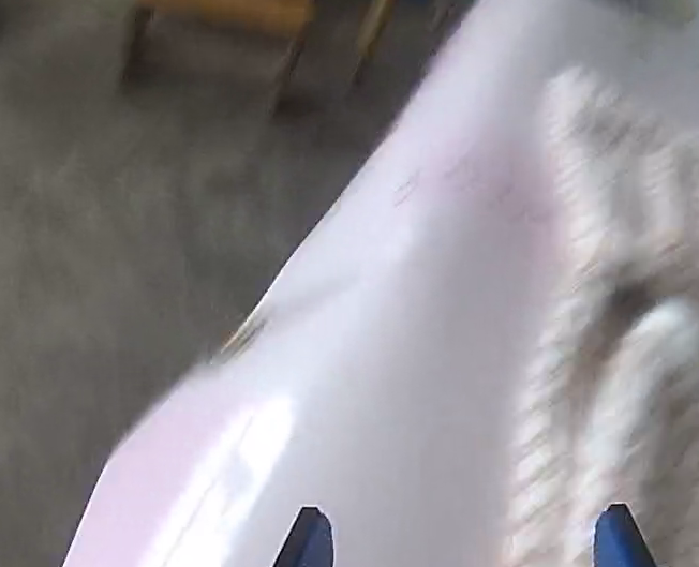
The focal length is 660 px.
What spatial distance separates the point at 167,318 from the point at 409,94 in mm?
794

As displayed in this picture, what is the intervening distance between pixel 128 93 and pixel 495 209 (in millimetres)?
976

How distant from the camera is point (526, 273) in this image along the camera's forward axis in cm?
29.4

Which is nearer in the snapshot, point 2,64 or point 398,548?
point 398,548

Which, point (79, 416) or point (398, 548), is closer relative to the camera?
point (398, 548)

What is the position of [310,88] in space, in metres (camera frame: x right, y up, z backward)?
(-0.086, 0.389, -1.282)

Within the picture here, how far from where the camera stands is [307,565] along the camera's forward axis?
3.90 inches

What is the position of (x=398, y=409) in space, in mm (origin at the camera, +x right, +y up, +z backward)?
(17, -45, -230)

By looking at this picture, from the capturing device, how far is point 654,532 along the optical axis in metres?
0.198

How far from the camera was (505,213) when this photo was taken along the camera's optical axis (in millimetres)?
319

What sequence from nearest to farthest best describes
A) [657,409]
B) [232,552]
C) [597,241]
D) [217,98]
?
1. [232,552]
2. [657,409]
3. [597,241]
4. [217,98]

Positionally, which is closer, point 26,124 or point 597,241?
point 597,241

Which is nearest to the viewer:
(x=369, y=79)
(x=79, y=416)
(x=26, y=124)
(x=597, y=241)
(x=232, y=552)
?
(x=232, y=552)

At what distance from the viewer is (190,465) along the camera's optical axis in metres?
0.228

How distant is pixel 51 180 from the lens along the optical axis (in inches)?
36.74

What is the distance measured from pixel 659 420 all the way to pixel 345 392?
0.394 feet

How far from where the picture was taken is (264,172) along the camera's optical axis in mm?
1081

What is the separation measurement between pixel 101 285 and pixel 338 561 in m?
0.734

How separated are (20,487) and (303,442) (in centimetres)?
56.9

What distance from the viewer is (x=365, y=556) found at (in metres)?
0.192

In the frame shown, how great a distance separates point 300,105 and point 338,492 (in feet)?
3.644

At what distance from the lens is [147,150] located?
40.72 inches

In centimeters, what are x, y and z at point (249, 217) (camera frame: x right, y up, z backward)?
(-15.4, 10.3, -100.2)
